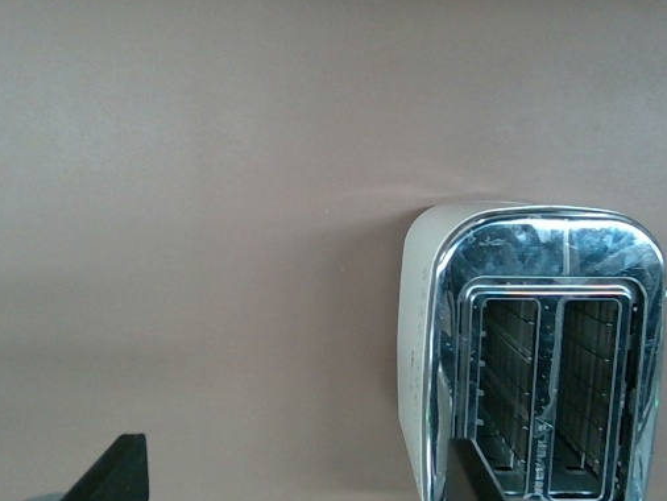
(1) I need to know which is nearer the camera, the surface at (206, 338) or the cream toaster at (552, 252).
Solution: The cream toaster at (552, 252).
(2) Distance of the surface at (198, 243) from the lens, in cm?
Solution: 50.0 cm.
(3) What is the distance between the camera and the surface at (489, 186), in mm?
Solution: 493 mm.
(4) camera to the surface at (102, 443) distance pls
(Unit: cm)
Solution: 52.5 cm.
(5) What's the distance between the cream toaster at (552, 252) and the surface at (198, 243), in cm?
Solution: 32.6 cm.
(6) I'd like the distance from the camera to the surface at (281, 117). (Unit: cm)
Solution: 48.6 cm.
